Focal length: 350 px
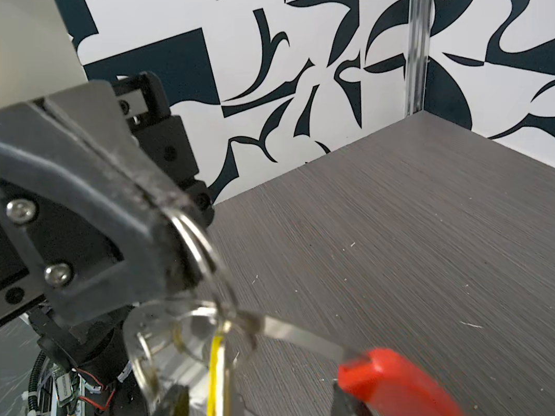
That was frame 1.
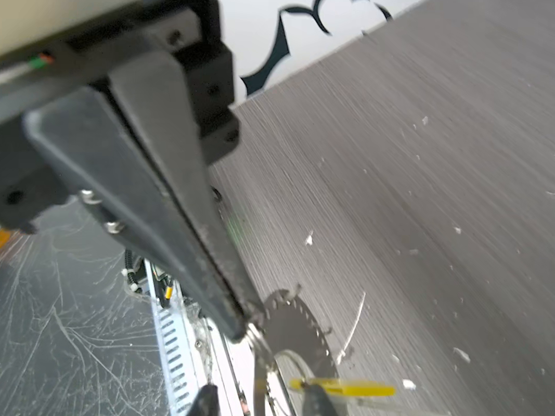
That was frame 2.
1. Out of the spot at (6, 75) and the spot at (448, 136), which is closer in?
The spot at (6, 75).
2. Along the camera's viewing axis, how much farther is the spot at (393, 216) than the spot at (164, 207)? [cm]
36.5cm.
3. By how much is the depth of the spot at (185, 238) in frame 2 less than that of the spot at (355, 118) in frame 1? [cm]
75.9cm.
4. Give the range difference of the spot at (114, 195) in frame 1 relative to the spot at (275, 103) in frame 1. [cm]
-66.1cm.
